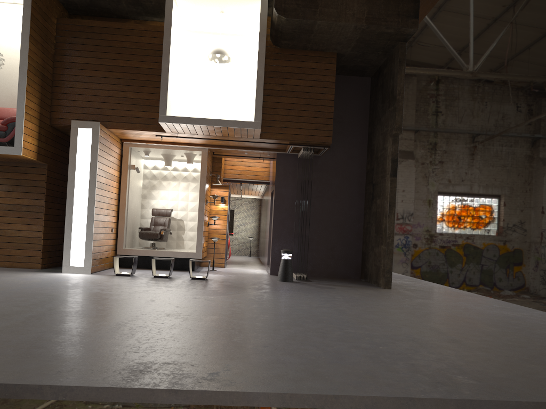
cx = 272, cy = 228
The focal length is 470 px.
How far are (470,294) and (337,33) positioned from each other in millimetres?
5901

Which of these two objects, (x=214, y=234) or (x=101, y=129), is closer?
(x=101, y=129)

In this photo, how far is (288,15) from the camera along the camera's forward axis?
8879mm

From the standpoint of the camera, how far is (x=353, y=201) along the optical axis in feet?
38.7

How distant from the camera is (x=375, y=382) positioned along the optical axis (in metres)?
3.31

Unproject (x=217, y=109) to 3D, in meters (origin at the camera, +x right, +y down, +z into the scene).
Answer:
(-1.28, -2.75, 10.98)

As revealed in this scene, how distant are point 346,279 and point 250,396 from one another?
8.89m

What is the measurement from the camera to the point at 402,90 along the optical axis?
966cm

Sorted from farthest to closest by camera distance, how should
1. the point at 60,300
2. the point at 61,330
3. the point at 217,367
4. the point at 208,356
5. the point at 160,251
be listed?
the point at 160,251, the point at 60,300, the point at 61,330, the point at 208,356, the point at 217,367

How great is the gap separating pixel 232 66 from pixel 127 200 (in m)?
4.05

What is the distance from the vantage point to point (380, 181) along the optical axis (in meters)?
10.5

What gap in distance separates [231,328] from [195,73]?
7748mm

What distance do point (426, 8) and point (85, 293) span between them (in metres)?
11.7

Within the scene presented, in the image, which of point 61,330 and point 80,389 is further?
point 61,330

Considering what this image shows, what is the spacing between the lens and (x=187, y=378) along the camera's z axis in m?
3.17

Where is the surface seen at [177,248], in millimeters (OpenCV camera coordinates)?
(-2637, 561, 13013)

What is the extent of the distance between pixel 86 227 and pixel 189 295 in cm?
354

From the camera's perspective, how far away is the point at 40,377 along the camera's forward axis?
9.89 feet

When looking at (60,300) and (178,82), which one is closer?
(60,300)

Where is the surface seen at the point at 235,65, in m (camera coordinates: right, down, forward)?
(-0.88, -3.80, 11.02)

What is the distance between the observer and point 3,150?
8.78m

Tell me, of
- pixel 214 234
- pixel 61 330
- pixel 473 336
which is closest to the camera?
pixel 61 330

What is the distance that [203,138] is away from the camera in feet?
33.6
